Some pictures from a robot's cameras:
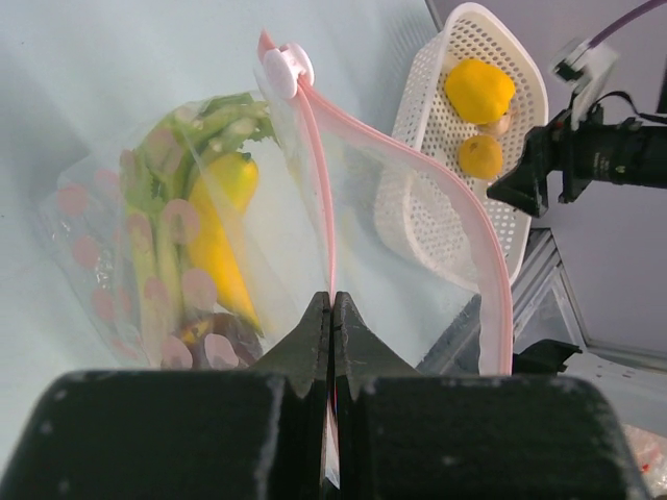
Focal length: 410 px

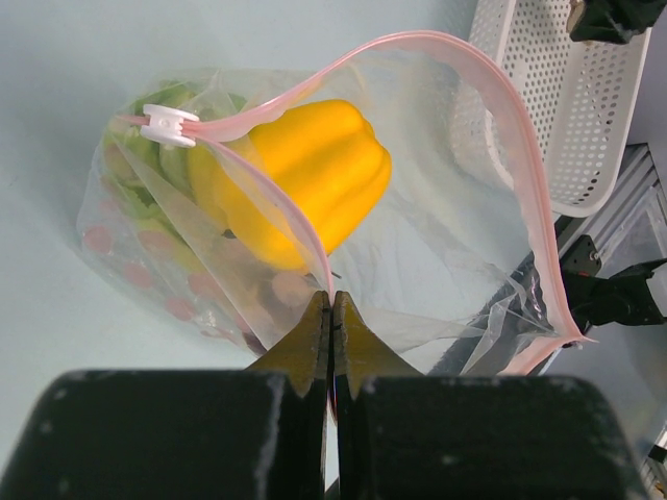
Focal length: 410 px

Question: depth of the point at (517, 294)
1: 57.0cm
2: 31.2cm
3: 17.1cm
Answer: 1

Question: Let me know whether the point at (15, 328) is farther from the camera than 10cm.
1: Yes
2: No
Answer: 1

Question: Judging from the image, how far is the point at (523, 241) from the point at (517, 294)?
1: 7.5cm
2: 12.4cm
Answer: 1

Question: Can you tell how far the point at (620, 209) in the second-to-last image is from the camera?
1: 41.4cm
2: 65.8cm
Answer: 2

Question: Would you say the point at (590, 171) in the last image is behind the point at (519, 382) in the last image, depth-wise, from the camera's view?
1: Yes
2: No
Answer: 1

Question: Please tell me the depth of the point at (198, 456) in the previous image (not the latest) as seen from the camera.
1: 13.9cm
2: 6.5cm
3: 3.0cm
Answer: 3

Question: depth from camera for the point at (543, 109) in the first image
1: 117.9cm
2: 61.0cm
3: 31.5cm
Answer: 2

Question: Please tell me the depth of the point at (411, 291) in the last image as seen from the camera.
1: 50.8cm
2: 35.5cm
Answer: 1

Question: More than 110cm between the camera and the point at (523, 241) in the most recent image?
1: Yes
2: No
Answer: 2

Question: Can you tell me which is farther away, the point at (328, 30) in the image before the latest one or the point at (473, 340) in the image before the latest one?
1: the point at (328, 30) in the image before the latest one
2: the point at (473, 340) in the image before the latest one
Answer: 2

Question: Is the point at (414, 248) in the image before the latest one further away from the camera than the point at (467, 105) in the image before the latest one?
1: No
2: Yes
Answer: 1

